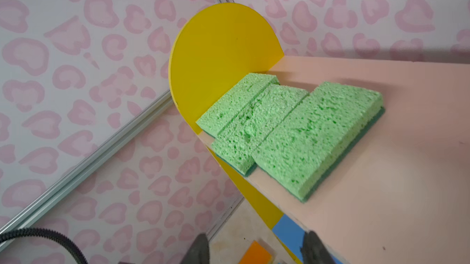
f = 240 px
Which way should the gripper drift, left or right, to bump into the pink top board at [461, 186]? right
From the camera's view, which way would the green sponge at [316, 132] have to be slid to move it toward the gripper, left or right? left
